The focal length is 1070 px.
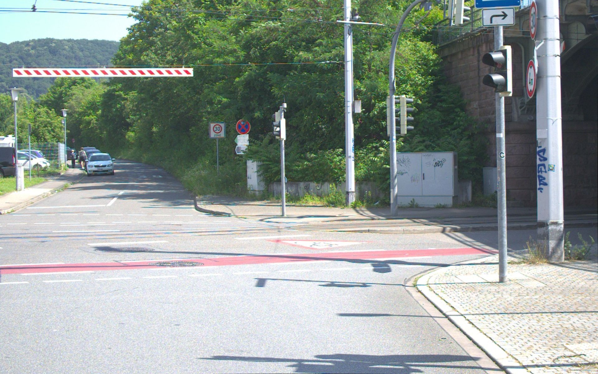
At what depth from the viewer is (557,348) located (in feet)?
29.6

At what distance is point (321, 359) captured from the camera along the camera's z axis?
8662mm

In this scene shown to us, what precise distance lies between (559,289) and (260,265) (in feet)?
17.1

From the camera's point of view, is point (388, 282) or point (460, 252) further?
point (460, 252)

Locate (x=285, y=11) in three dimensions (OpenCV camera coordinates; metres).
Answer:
(-0.44, -6.61, 41.49)

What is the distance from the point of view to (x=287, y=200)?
118 ft

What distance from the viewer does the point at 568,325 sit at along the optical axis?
10218 millimetres

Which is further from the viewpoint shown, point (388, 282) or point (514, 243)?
point (514, 243)

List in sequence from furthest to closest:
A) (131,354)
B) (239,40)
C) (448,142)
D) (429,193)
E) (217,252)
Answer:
(239,40), (448,142), (429,193), (217,252), (131,354)

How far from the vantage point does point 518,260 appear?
17.6 meters

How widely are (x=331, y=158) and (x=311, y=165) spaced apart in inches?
31.0

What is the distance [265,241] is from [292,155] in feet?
54.5

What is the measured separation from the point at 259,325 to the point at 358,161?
2375 centimetres

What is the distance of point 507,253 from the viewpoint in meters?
19.3

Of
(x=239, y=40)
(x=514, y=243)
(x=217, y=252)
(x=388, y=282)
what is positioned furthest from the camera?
(x=239, y=40)

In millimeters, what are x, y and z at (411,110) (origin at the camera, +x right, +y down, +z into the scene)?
(3358, -2119, 31187)

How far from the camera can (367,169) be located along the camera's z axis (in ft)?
118

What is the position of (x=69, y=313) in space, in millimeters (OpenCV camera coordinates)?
(-2416, 1372, 11354)

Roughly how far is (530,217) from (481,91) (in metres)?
10.5

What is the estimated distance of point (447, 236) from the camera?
22.3 metres

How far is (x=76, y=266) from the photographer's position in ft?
52.1

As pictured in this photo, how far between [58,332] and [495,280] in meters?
6.70

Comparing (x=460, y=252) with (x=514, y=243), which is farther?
(x=514, y=243)
